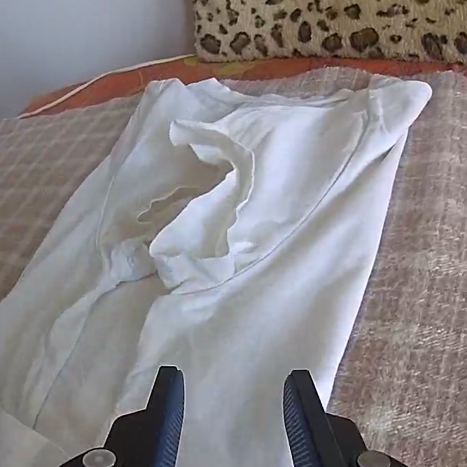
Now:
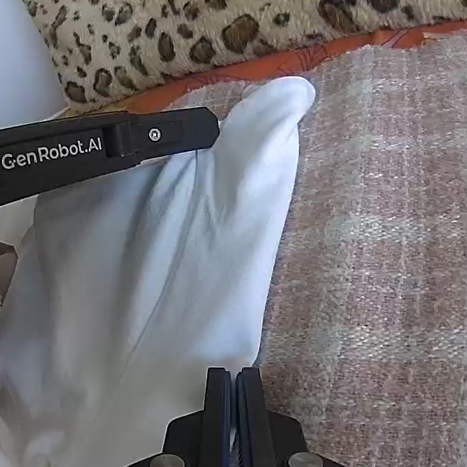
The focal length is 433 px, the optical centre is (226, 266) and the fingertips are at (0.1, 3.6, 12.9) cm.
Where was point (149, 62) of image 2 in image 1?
[287, 38]
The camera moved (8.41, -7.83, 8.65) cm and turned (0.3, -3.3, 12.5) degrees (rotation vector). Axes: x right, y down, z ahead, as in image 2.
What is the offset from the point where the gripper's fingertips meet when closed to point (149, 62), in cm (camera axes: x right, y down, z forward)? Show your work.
Match in image 1: (287, 38)
Lens distortion: too large to triangulate
Depth: about 27.4 cm
Right of the camera: about -5.4 cm
Down from the camera: about -14.2 cm
From the fingertips = (right, down, depth) - fingertips = (-5.4, -14.2, 27.4) - (0.1, 3.6, 12.9) = (-5.5, -17.8, 14.5) cm
Between the fingers? no
